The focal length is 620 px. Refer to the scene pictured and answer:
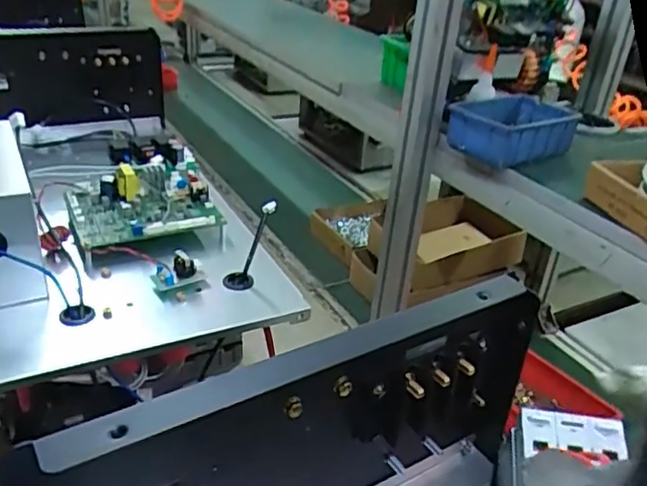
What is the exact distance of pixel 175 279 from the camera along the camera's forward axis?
1.982ft

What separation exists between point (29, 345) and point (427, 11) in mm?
596

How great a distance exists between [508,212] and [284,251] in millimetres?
658

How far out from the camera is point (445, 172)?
0.852m

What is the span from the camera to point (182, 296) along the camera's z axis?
598mm

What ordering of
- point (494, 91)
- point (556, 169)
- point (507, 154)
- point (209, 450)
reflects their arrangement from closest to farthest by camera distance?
point (209, 450), point (507, 154), point (556, 169), point (494, 91)

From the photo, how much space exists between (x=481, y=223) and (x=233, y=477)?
43.77 inches

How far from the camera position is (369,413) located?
1.165 feet

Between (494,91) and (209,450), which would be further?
(494,91)

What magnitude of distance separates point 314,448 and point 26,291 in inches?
13.42

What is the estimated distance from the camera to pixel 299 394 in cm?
31.0

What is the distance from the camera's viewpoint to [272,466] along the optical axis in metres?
0.331

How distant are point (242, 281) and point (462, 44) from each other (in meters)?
0.465

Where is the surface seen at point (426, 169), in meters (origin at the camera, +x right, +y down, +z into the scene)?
(0.147, -0.104, 0.880)

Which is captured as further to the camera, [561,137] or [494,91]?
[494,91]

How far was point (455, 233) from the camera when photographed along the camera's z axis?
1332 mm

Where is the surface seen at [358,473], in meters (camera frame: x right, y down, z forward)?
(0.021, 0.142, 0.382)

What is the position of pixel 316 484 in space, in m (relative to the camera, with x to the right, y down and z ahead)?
(-0.004, 0.141, 0.362)

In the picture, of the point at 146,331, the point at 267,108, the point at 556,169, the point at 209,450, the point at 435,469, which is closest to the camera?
the point at 209,450

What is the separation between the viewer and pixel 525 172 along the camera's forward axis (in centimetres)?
75.7

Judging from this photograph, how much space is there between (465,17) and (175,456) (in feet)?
2.345

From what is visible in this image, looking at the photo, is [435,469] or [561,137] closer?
[435,469]

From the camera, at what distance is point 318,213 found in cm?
144.4
